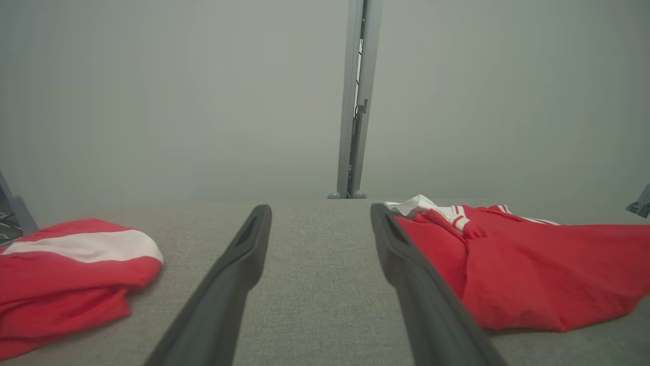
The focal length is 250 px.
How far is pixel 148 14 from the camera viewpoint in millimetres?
514

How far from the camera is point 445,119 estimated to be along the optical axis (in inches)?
26.17

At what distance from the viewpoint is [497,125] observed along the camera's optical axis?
679mm

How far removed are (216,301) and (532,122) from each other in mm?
882

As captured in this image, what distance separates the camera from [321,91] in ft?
2.004

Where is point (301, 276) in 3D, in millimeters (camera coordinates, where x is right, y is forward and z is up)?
(-23, 259, -102)

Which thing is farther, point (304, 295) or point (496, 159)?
point (496, 159)

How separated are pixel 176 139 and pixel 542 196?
1082 mm

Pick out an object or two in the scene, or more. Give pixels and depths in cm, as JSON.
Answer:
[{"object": "garment", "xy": [533, 275], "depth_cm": 22.9}]

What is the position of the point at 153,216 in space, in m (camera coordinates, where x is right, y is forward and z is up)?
(-0.256, 0.374, -0.059)

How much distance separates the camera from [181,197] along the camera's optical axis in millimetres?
693

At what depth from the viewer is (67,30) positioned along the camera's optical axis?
50.7 centimetres

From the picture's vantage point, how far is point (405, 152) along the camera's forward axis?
2.291 ft

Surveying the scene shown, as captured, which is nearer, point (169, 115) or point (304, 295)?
point (304, 295)

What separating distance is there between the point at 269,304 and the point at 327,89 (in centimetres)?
50.6

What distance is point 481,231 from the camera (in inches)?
10.83

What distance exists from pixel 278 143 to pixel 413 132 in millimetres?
359

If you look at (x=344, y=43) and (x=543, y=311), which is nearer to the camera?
(x=543, y=311)
